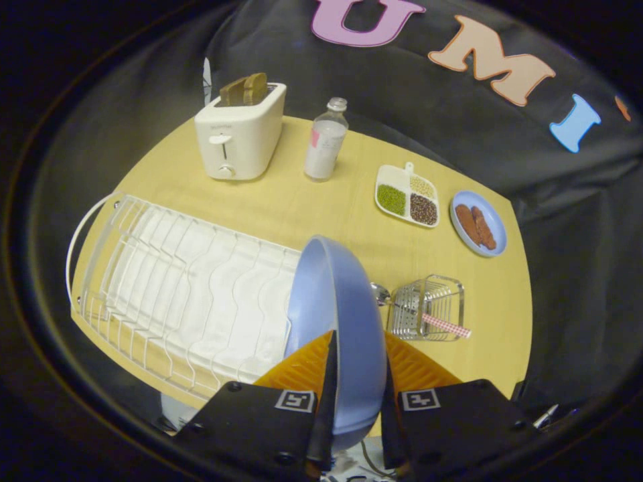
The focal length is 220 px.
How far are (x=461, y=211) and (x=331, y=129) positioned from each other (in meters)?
0.39

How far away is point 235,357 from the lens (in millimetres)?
262

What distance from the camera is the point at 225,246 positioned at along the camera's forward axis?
346 millimetres

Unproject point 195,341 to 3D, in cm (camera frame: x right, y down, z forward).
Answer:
(-20.3, 16.9, 26.2)

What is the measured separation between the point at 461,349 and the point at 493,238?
1.140ft

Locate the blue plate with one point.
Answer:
[335,307]

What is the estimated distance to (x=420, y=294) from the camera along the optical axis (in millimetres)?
259

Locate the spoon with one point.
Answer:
(425, 320)

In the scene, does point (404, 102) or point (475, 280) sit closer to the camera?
point (475, 280)

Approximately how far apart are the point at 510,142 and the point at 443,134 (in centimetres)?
25.0

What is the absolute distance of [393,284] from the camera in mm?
364

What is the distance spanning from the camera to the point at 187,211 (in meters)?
0.37

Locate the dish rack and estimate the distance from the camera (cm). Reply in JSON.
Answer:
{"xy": [180, 294], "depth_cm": 29.3}

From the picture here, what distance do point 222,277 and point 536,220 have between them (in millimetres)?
1143

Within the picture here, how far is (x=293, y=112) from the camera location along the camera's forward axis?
0.71 metres

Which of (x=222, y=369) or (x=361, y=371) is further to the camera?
(x=222, y=369)

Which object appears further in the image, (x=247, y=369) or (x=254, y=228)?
(x=254, y=228)

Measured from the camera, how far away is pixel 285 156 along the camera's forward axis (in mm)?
472

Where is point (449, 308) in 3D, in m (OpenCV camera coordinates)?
(0.240, 0.151, 0.350)

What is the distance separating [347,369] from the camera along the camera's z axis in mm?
78
